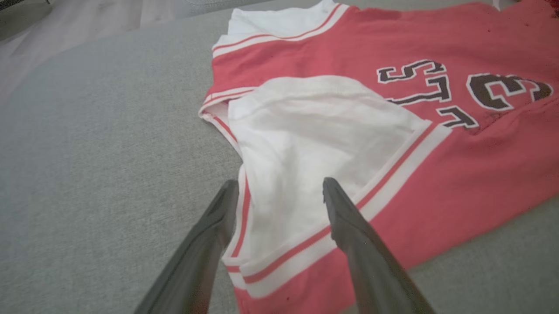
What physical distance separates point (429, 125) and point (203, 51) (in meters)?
0.233

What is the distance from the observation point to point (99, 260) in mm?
126

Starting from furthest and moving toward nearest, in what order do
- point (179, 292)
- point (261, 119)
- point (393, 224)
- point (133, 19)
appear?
point (133, 19) > point (261, 119) > point (393, 224) > point (179, 292)

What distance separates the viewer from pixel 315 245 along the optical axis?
0.118 m

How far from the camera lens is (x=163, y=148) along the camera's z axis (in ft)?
0.540

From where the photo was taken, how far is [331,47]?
21.7cm

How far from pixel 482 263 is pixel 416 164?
0.075m

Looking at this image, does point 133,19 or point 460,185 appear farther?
point 133,19

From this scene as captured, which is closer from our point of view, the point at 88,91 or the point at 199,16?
the point at 88,91

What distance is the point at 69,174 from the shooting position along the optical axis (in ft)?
0.521

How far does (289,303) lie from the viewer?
0.107m

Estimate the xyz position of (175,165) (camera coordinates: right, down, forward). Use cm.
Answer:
(-7.7, -0.1, 15.7)

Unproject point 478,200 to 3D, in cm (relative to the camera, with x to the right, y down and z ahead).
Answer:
(12.7, 2.2, 13.2)

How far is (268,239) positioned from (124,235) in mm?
93

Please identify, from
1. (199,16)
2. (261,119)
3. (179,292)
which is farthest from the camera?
(199,16)

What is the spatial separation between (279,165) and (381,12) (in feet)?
0.771

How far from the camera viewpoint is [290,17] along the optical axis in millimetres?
269

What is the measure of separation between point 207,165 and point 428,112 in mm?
179

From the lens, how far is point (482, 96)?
17.5cm

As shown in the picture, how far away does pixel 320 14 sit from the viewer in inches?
9.97

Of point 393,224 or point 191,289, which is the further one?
point 393,224

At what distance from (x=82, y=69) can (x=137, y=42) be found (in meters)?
0.073

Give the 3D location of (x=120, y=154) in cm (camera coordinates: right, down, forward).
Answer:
(-12.5, -1.0, 16.5)
